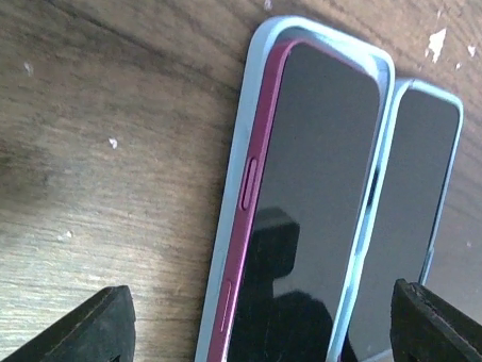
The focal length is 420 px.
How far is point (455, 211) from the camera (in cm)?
28.8
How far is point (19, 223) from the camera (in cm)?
11.2
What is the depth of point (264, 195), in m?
0.140
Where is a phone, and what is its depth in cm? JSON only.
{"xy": [427, 115], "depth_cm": 21.1}
